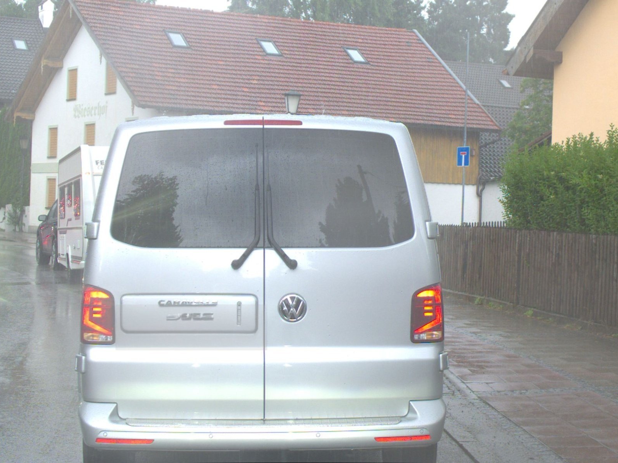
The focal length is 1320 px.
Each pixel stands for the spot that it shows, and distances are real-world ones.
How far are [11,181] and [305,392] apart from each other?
5706 cm

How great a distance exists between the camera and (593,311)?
1525cm

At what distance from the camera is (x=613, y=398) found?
1015cm

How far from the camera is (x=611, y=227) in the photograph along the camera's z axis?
15.2 metres

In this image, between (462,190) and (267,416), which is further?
(462,190)

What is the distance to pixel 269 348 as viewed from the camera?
6231mm

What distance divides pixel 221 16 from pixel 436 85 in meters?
9.10

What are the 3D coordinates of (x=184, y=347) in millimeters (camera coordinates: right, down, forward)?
(-588, 541, 6223)

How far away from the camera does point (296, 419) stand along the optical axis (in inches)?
244

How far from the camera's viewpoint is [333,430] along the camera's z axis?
20.4 feet

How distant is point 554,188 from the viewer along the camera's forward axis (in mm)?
16684

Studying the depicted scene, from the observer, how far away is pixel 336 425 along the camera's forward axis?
6.25 metres

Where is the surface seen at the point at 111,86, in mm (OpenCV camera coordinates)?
(-7593, -5544, 50750)

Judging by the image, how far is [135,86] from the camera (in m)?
49.0

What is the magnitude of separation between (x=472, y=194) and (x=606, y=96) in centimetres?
2971

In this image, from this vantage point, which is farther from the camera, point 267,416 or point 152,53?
point 152,53

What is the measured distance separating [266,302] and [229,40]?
45952mm

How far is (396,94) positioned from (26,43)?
30700mm

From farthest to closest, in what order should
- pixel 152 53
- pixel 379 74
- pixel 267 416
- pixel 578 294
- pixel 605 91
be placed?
pixel 379 74 → pixel 152 53 → pixel 605 91 → pixel 578 294 → pixel 267 416

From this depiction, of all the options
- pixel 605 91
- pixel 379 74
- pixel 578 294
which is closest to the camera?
pixel 578 294

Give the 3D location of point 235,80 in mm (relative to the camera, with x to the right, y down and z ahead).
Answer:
(-2731, -5554, 48733)

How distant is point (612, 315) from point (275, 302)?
9.16m

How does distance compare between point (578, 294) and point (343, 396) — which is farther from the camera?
point (578, 294)
